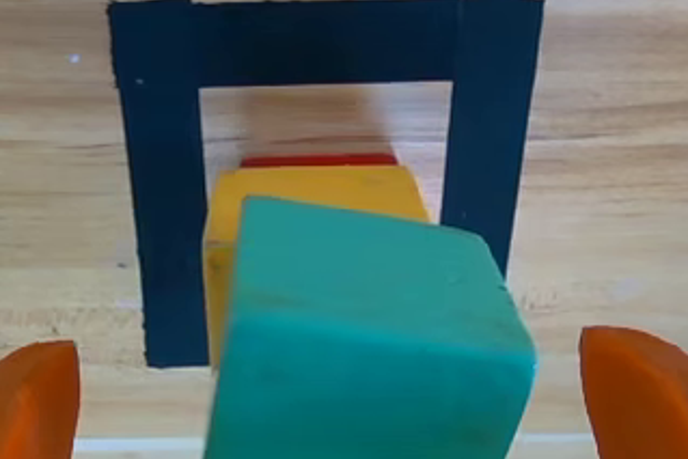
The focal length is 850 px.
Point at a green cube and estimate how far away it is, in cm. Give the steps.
Location: (378, 354)
Opposite edges: (221, 369), (519, 416)
Size in the image = sqrt((519 - 221)^2 + (416 - 369)^2) = 302 px
Actual size ≈ 4.1 cm
Distance = focal length * actual size / size in the image = 850 * 4.1 / 302 = 11.5 cm
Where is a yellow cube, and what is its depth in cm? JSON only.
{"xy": [363, 188], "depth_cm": 19.6}
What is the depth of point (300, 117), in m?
0.214
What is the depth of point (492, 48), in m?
0.205
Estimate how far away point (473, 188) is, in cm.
22.3
